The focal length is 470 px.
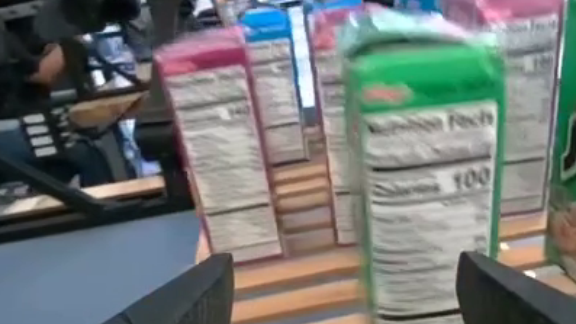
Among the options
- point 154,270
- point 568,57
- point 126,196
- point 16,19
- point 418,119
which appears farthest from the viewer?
point 126,196

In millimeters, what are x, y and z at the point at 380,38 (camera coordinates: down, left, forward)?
(-36, -27, 140)

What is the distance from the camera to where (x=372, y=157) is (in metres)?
0.13

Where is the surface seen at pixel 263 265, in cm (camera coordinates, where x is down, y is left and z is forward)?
(5.8, 1.4, 26.4)

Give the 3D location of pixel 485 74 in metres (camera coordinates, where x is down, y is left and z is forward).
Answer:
(-0.023, -0.053, 0.127)

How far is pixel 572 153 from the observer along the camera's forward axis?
0.18 m

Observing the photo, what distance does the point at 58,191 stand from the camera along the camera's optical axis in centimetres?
75.9

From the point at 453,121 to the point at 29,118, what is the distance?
2.03 m

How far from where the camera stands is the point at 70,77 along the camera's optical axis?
1.89 metres

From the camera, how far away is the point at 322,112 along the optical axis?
0.23 meters

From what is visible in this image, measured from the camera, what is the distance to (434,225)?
0.14 meters

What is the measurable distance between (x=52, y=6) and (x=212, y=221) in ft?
0.86

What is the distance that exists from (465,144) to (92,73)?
6.663 feet

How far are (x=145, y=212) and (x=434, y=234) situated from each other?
0.69 m

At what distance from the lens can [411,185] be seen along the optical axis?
0.446ft

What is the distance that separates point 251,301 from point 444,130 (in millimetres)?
153

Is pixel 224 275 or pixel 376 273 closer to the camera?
pixel 224 275

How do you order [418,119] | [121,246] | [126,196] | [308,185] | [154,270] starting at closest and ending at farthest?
1. [418,119]
2. [308,185]
3. [154,270]
4. [121,246]
5. [126,196]

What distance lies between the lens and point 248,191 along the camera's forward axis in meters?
0.25

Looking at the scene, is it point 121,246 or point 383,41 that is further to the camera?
point 121,246

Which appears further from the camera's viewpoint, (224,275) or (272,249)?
(272,249)

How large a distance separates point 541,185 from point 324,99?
12.5 centimetres

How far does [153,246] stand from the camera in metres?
0.68
